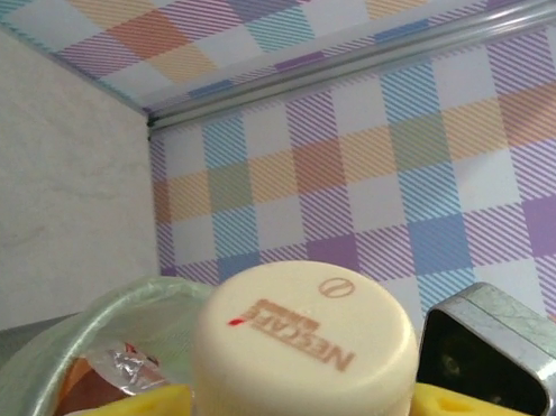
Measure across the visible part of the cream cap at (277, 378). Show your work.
True size ≈ 3.2 cm
Edges: (196, 378), (413, 378)
Size in the image = 413 − 196 = 217 px
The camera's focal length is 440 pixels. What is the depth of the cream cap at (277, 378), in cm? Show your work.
Distance from the camera = focal length × true size ÷ size in the image = 440 × 3.2 ÷ 217 = 6.5 cm
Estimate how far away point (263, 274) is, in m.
0.079
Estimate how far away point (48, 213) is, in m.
0.565
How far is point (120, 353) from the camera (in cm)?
23.1
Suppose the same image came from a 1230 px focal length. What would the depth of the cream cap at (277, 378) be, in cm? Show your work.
Distance from the camera = focal length × true size ÷ size in the image = 1230 × 3.2 ÷ 217 = 18.1 cm
